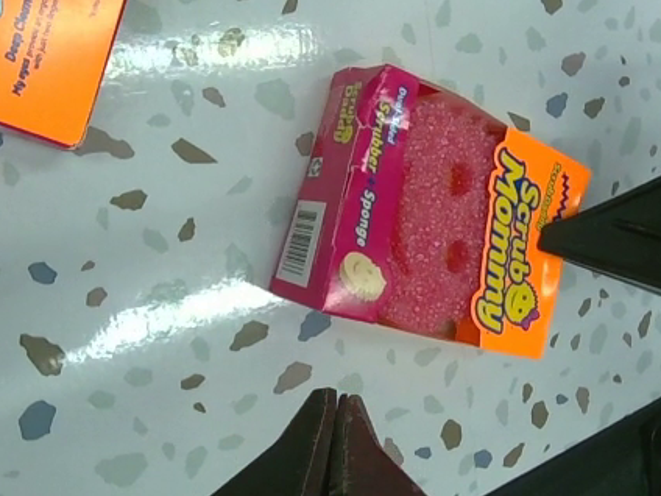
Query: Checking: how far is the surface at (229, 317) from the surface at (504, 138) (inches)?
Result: approx 5.9 in
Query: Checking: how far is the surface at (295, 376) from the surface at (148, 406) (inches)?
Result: approx 2.6 in
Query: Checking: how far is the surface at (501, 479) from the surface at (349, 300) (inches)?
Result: approx 7.5 in
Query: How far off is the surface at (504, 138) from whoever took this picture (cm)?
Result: Estimated at 28.1 cm.
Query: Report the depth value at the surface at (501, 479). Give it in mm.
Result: The depth is 357 mm.
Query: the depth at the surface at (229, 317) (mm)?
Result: 266 mm.
